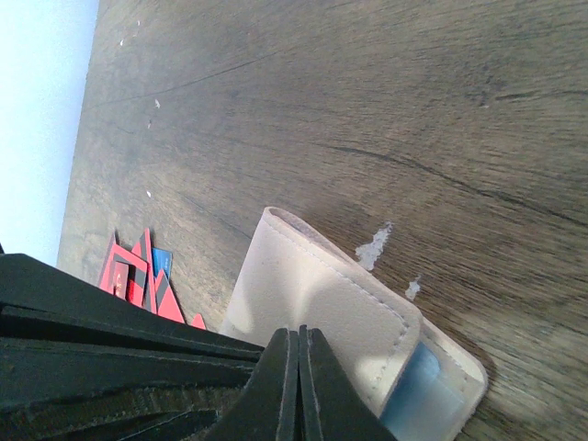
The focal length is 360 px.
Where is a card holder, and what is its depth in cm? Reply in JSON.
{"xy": [411, 374], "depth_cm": 8.5}
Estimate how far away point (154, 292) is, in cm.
23.0
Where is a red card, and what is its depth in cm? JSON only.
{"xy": [168, 308], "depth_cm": 21.2}
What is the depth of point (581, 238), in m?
0.068
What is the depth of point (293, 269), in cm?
10.7
